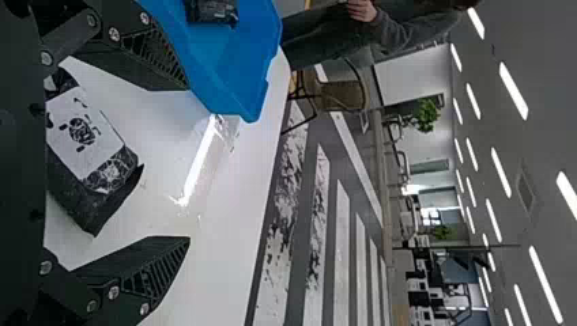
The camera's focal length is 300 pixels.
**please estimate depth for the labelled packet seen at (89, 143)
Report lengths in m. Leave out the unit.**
0.26

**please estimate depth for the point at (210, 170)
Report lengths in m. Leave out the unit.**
0.46

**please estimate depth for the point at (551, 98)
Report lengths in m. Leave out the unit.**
3.83

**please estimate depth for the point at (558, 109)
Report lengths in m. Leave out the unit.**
3.72

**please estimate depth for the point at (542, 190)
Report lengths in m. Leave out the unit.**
4.55

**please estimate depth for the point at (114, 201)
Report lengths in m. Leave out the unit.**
0.30

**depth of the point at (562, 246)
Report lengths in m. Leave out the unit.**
4.22

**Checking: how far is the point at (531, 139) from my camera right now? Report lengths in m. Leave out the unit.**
4.59

